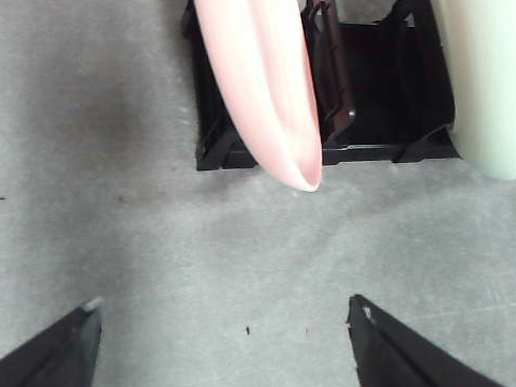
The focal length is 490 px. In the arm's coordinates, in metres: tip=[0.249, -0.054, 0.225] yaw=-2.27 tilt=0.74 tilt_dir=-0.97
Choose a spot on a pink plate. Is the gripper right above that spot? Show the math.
Pink plate: at (247, 42)
Where the gripper would land: (151, 349)
Error right in the image ≈ 0.020 m
Error up in the image ≈ 0.119 m
Image right, in the arm's axes = (cos(yaw), sin(yaw)) = (cos(-2.27), sin(-2.27)) = (-0.644, -0.765)
Image up, in the arm's axes = (-sin(yaw), cos(yaw)) = (0.765, -0.644)
Move = error right · image right + error up · image up = 0.020 · (-0.644, -0.765) + 0.119 · (0.765, -0.644) = (0.078, -0.092) m
New position = tip + move = (0.249, -0.054) + (0.078, -0.092) = (0.327, -0.146) m
Distance to move = √(0.078² + (-0.092)²) = 0.121 m
Lined up (within 0.02 m)? 0.121 ≥ 0.02, so no
